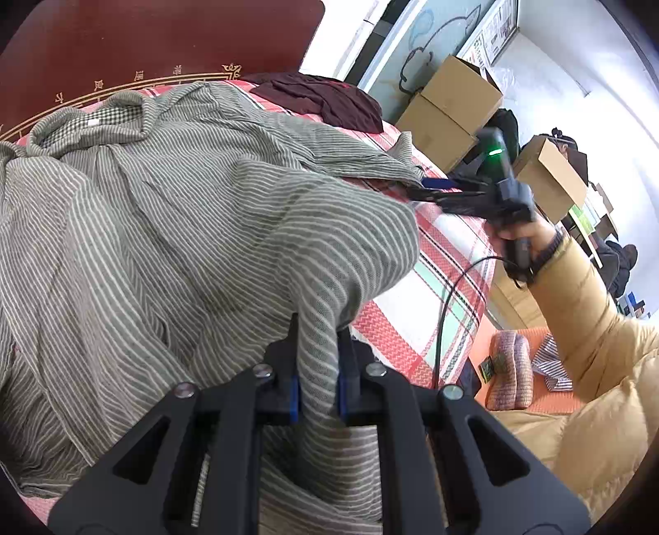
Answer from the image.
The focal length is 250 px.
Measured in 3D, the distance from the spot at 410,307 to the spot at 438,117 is 119.1 centimetres.
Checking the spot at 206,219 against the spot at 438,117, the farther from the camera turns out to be the spot at 438,117.
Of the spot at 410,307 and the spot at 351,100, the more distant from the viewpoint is the spot at 351,100.
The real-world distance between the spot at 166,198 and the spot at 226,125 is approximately 12.8 centimetres.
